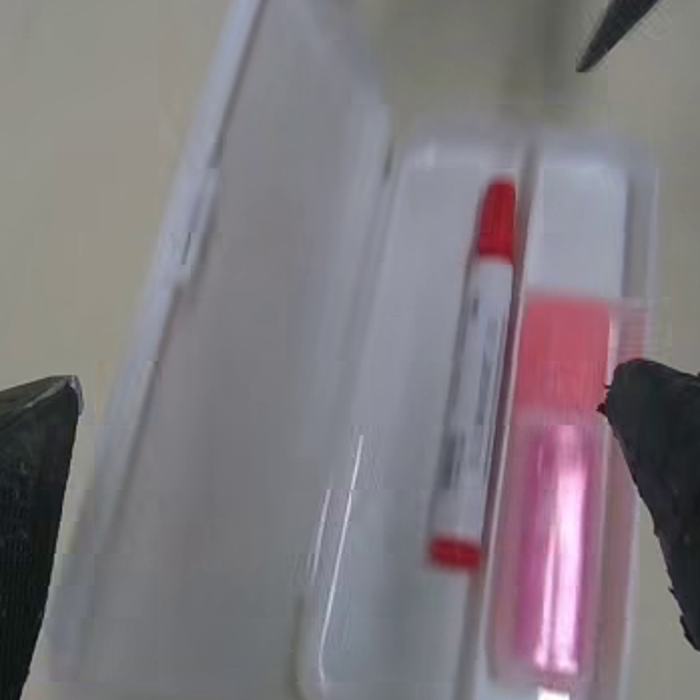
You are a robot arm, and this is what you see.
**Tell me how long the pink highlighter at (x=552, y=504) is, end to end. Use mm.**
108mm.

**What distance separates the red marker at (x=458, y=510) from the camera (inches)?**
8.8in.

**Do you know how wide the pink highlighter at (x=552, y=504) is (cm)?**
2.6cm.

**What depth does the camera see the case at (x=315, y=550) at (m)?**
0.235m.

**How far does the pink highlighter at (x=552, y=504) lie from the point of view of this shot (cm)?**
21.6cm.

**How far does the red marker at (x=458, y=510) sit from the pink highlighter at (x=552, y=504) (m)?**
0.025m.

